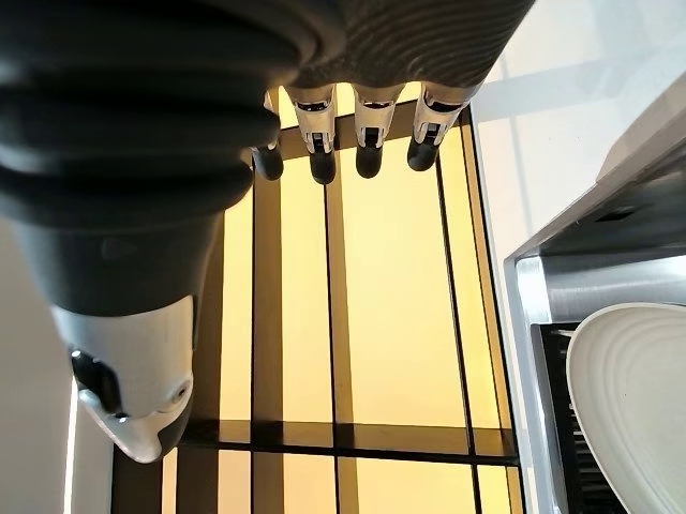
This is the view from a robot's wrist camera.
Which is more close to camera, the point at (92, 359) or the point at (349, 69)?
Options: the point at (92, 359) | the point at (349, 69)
the point at (92, 359)
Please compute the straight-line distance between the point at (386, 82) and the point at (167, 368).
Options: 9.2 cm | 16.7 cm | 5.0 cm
9.2 cm
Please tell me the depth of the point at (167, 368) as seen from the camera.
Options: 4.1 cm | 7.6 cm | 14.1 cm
7.6 cm
